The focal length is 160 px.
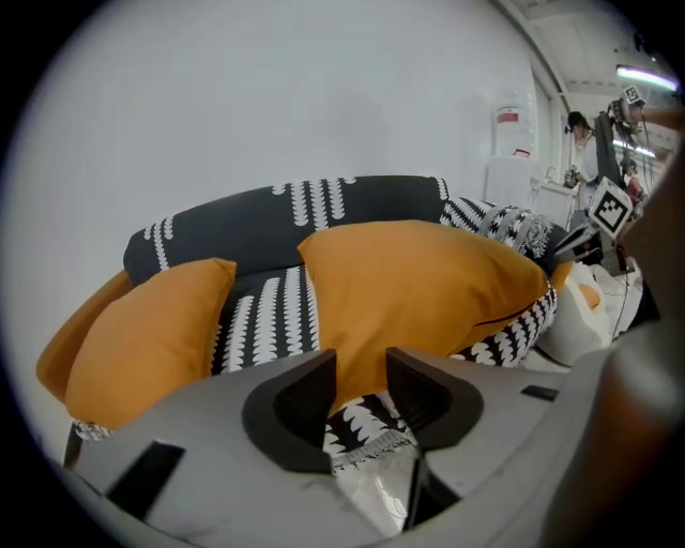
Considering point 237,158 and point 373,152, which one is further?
point 373,152

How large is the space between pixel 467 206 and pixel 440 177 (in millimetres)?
240

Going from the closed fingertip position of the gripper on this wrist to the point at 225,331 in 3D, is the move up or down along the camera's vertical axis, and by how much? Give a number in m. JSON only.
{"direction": "down", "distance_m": 0.078}

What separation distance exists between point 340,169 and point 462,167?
70.5cm

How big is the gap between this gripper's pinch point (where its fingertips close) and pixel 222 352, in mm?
299

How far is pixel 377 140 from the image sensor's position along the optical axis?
54.3 cm

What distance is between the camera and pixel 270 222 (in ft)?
1.63

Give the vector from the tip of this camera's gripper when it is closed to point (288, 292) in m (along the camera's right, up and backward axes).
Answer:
(-0.174, -0.008, -0.311)

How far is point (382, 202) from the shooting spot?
59.3 centimetres

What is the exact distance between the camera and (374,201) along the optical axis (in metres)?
0.58

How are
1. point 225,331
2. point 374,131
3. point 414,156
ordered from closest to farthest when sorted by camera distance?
1. point 225,331
2. point 374,131
3. point 414,156

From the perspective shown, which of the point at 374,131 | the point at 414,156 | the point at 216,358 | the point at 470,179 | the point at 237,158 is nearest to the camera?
the point at 216,358

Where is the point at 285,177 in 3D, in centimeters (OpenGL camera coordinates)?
(-23.4, 34.0, -51.7)

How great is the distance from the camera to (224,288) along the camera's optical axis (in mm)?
293

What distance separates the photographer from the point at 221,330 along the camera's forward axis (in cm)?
28.4

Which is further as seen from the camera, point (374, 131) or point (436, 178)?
point (436, 178)

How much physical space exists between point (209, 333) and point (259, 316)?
0.429 feet

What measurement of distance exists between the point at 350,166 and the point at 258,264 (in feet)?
1.67

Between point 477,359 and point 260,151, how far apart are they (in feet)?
2.68

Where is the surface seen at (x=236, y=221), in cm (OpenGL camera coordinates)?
(-38.2, 16.6, -46.5)

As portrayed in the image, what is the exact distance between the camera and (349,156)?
21.61 inches

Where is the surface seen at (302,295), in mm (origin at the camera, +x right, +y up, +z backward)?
(-122, -67, -403)

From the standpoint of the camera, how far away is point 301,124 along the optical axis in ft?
1.46

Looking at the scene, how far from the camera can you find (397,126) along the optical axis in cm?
53.0

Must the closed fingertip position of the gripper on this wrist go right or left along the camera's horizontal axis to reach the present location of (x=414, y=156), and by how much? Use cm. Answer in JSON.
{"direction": "right", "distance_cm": 28.8}

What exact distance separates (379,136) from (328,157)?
0.23 m

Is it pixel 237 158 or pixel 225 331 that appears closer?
pixel 225 331
